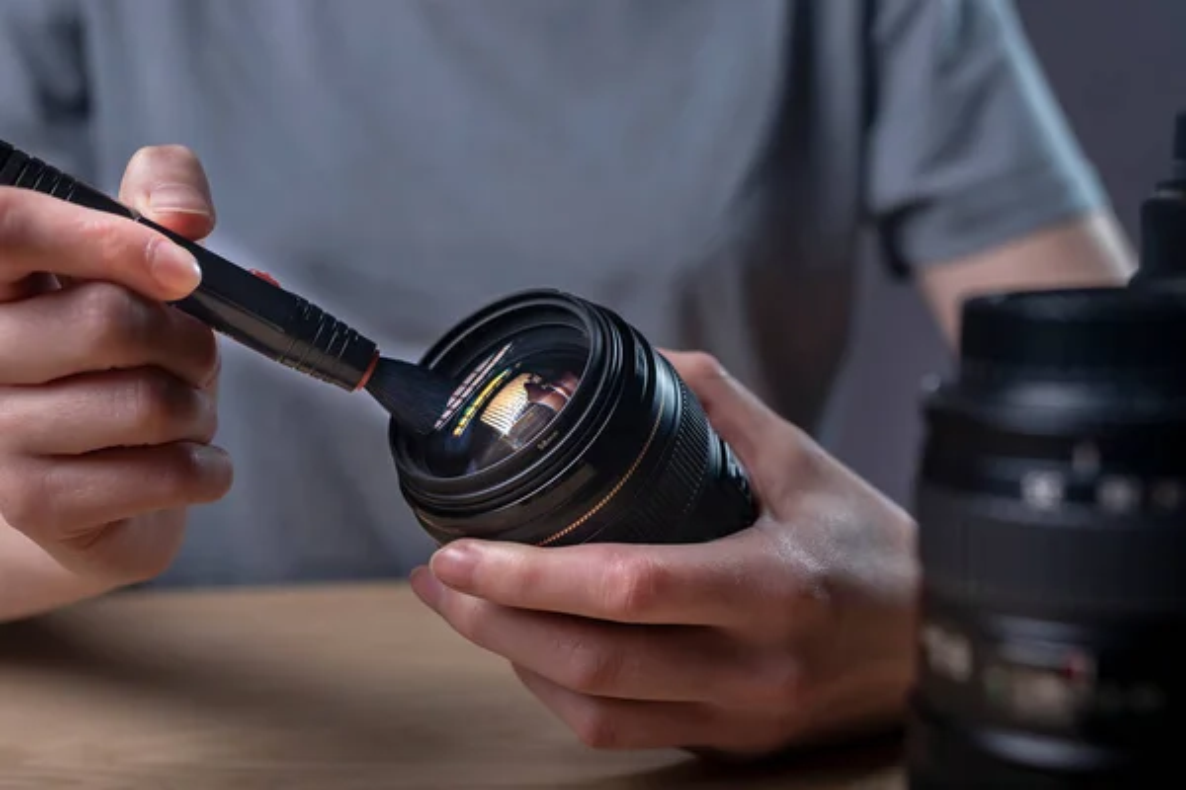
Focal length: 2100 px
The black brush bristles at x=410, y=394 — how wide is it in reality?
approx. 0.015 metres
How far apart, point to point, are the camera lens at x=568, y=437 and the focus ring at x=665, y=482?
approx. 0.029 metres
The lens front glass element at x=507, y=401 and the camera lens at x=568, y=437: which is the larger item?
the camera lens
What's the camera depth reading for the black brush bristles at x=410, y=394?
approx. 0.514 metres
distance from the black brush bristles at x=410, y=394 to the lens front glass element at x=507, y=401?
approx. 0.024 metres
